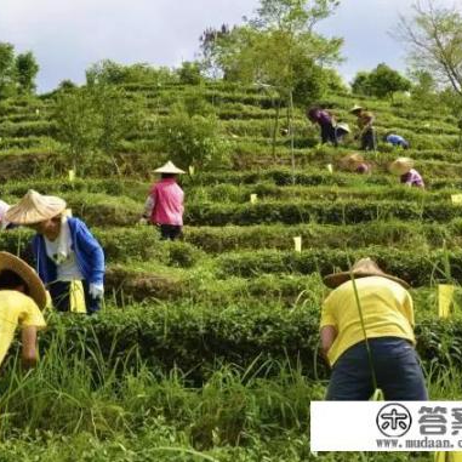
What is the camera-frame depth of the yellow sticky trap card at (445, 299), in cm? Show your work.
Opposite edges: (446, 283), (445, 317)
Real size across the view ≈ 22.8 cm
Size in pixels = √((446 − 445)² + (317 − 283)²) = 34 px
Focal length ≈ 760 px
Depth = focal length × real size / size in pixels = 760 × 22.8 / 34 = 509.6 cm
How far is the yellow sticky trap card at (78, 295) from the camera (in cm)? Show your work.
Opposite edges: (76, 280), (78, 313)
Real size across the view ≈ 26.2 cm
Size in pixels = √((78 − 76)² + (313 − 280)²) = 33 px
Depth = focal length × real size / size in pixels = 760 × 26.2 / 33 = 603.4 cm
